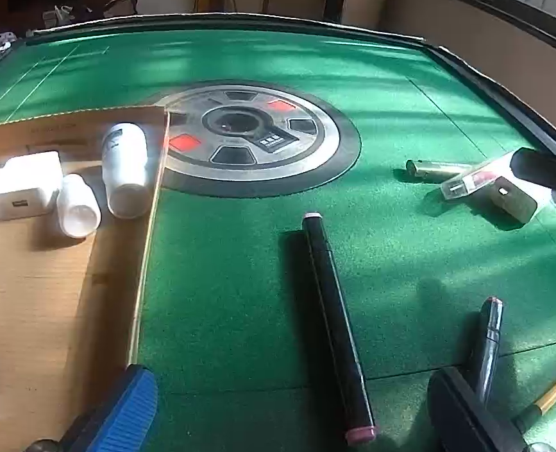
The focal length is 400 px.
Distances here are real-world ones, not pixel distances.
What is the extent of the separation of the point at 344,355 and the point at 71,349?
0.448 feet

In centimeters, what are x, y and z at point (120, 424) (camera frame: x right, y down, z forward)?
(-4.0, 4.8, 8.4)

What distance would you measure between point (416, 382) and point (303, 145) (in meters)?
0.23

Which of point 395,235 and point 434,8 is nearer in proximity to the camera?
point 395,235

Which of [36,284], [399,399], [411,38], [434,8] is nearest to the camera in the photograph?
[399,399]

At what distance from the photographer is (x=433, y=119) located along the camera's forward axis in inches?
17.49

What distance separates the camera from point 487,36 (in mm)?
1327

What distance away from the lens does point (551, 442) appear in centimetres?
15.4

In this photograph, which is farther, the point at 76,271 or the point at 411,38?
the point at 411,38

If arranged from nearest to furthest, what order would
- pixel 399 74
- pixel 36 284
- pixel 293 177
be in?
pixel 36 284, pixel 293 177, pixel 399 74

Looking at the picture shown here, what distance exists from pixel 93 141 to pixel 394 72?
465 mm

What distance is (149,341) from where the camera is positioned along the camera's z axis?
0.19 m

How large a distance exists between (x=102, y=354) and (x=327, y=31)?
711mm

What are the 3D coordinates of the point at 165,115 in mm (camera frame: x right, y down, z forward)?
(-87, -87, 290)

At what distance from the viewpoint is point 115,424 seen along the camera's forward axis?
8.1cm

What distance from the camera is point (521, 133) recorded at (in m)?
0.47

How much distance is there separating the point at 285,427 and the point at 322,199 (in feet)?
0.57

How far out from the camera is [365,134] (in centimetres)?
38.2

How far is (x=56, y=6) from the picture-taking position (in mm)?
1925

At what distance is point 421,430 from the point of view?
163 mm

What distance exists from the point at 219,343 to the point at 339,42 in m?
0.63

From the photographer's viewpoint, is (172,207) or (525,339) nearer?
(525,339)

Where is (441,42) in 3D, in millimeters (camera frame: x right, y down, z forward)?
(766, -897, 1627)
